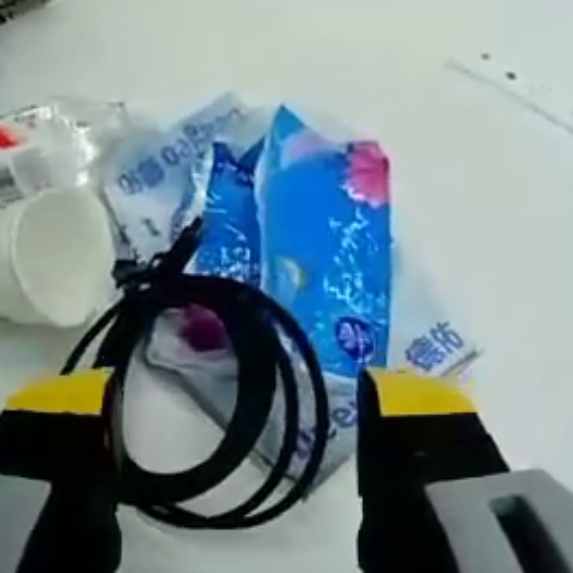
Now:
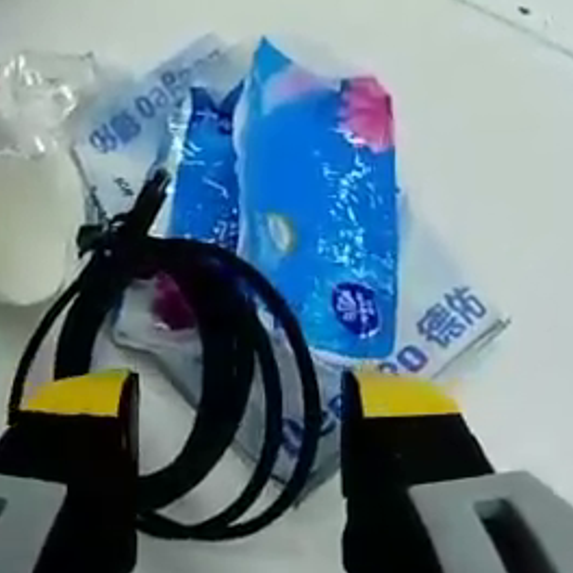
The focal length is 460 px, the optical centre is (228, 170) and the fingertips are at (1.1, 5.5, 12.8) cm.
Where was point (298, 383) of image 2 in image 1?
[312, 397]
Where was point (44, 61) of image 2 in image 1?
[75, 107]
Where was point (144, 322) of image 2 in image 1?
[173, 345]
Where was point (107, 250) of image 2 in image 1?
[145, 284]
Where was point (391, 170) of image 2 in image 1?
[387, 223]
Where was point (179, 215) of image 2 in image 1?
[204, 255]
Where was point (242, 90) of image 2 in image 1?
[262, 148]
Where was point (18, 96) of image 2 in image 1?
[56, 138]
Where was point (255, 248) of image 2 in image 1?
[274, 285]
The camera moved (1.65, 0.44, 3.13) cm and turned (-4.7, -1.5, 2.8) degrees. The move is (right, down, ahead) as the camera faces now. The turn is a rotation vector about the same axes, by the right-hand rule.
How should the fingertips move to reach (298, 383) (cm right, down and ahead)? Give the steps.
In image 1: (312, 397)
Lens distortion: too large to triangulate
Estimated depth ≈ 13.0 cm
Right of the camera ≈ 2.2 cm
Down from the camera ≈ 6.6 cm
Offset = (right, down, depth) − fingertips = (2.2, 6.6, 13.0) − (1.1, 5.5, 12.8) = (1.1, 1.1, 0.2) cm
Between the fingers? maybe
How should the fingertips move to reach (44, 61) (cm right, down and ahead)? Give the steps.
In image 1: (75, 107)
Lens distortion: too large to triangulate
Estimated depth ≈ 24.6 cm
Right of the camera ≈ -10.6 cm
Down from the camera ≈ -6.3 cm
Offset = (right, down, depth) − fingertips = (-10.6, -6.3, 24.6) − (1.1, 5.5, 12.8) = (-11.7, -11.8, 11.8) cm
Between the fingers? no
